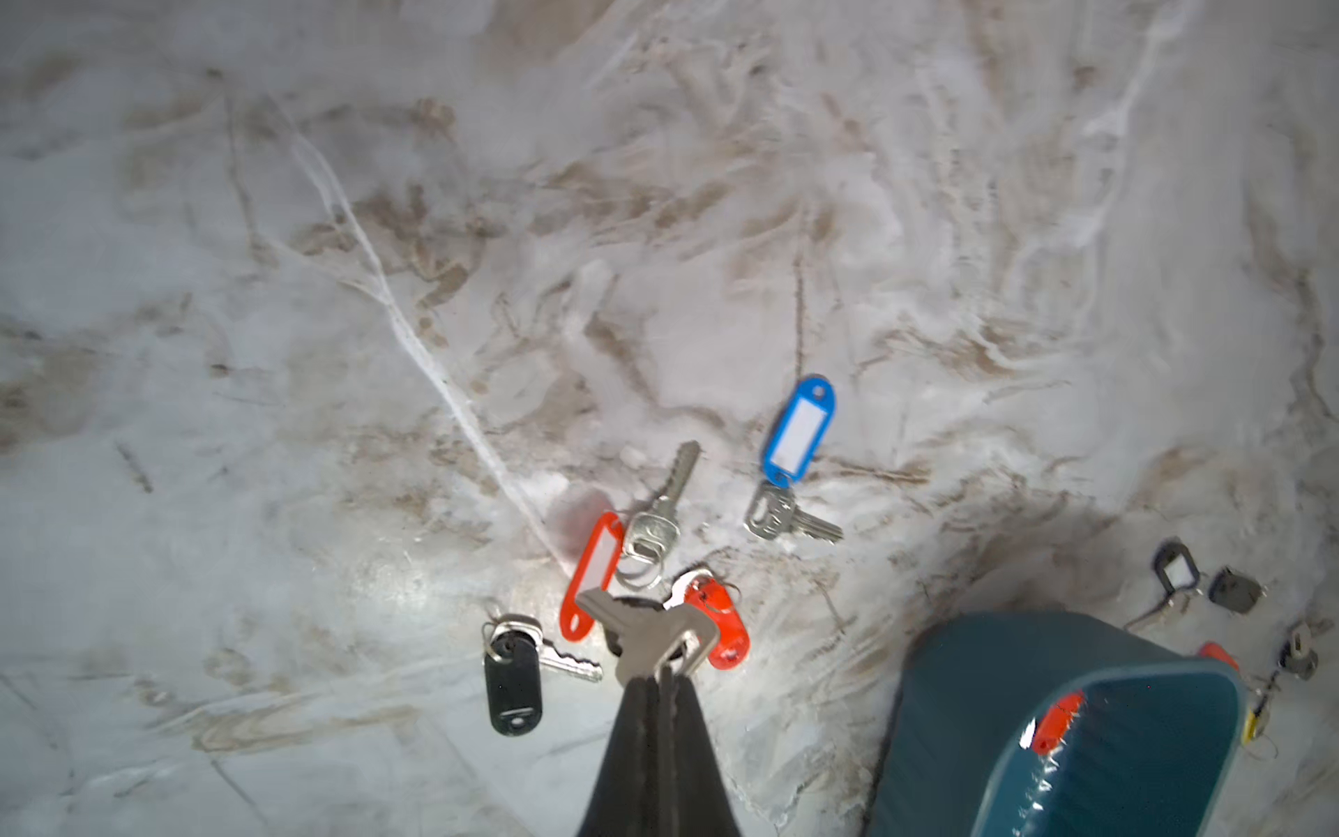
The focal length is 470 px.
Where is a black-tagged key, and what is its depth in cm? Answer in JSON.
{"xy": [509, 672], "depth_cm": 19.8}
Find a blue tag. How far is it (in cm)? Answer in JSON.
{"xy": [811, 408], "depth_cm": 20.8}
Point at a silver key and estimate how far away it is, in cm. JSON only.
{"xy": [774, 515], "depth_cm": 21.6}
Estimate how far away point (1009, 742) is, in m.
0.202
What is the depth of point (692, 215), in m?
0.181
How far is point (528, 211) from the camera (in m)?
0.167
